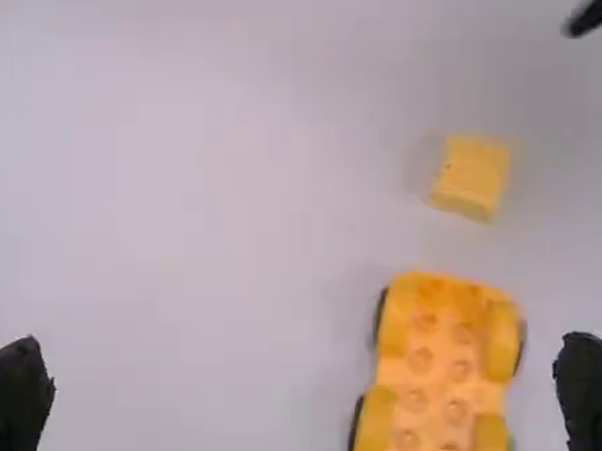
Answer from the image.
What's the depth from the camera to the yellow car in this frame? 19.8 centimetres
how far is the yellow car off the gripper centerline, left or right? right: 4.8 centimetres
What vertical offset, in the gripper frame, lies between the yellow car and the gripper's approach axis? down: 10.2 centimetres
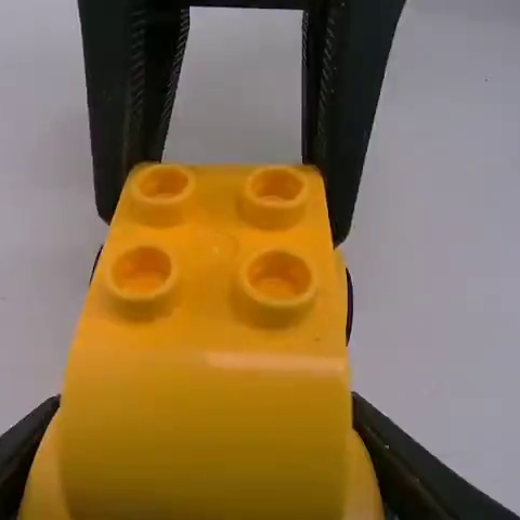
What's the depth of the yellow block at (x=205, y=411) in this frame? 5.0 centimetres
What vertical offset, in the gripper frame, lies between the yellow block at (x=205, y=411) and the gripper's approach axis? up: 3.5 centimetres
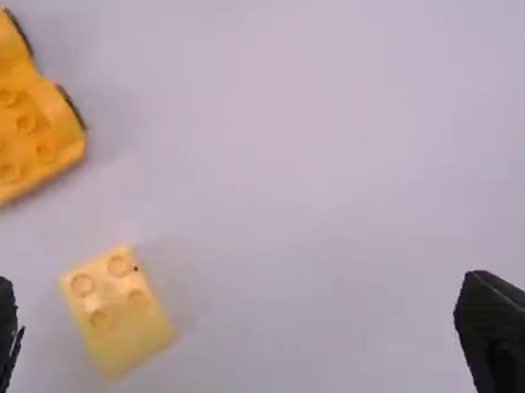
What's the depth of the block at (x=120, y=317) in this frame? 19.2 centimetres
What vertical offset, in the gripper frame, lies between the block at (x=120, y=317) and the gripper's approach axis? down: 8.1 centimetres
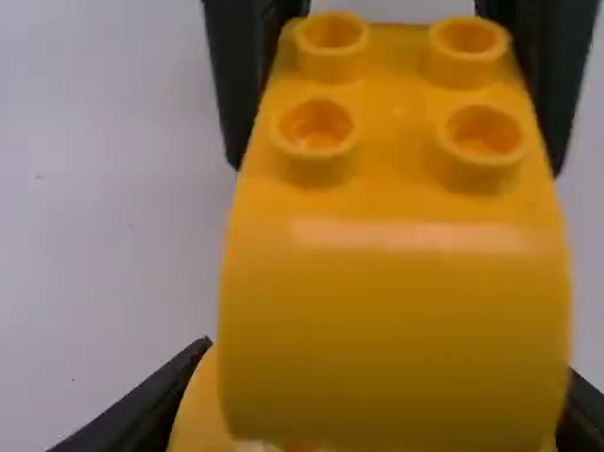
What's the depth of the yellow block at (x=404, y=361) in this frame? 4.7 centimetres
